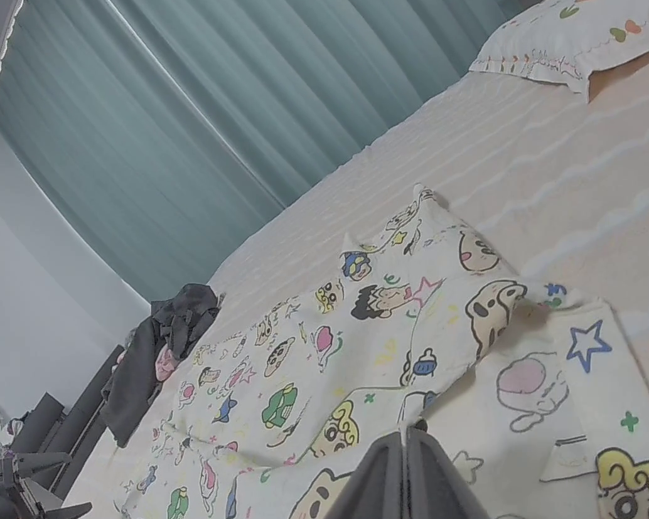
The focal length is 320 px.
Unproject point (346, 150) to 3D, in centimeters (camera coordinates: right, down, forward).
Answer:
(9.8, -54.8, 160.6)

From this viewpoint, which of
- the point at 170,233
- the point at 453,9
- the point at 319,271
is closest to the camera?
the point at 319,271

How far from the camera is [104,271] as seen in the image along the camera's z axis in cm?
245.0

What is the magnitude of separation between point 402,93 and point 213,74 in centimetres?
96.8

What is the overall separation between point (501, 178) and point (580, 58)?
19.4cm

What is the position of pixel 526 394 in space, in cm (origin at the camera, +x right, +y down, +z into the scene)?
(8.9, 6.2, 12.1)

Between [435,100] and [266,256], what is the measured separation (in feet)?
2.516

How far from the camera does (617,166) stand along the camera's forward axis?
0.583 feet

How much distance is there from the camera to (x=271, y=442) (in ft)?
0.779

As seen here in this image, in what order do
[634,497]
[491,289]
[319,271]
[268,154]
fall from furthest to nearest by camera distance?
[268,154]
[319,271]
[491,289]
[634,497]

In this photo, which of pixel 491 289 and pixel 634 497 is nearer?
pixel 634 497

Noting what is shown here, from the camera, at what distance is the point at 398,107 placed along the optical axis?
1.434 m

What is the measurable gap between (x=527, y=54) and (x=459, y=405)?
2.050 feet

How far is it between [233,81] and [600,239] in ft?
5.856

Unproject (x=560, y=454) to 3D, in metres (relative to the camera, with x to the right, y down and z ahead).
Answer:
(0.088, 0.077, 0.092)

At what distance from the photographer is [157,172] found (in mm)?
1935

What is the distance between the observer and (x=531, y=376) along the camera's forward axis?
0.415 ft

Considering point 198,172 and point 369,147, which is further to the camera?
point 198,172

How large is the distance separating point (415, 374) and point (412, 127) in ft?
2.911

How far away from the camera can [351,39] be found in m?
1.321

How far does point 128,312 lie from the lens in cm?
249.9

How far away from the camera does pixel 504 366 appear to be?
0.137 metres

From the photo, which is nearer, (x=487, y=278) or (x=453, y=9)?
(x=487, y=278)
